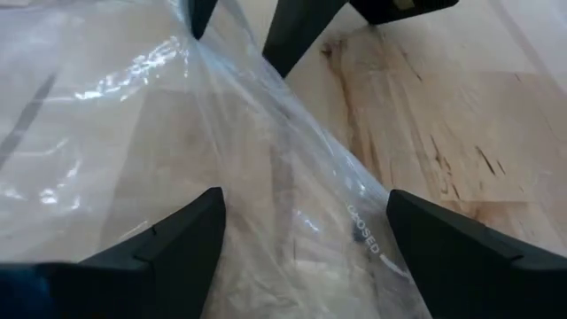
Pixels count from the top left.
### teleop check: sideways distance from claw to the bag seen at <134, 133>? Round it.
7 cm to the left

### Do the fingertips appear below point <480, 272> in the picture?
no

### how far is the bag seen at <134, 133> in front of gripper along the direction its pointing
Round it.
about 2 cm

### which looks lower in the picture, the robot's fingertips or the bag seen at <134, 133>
the robot's fingertips

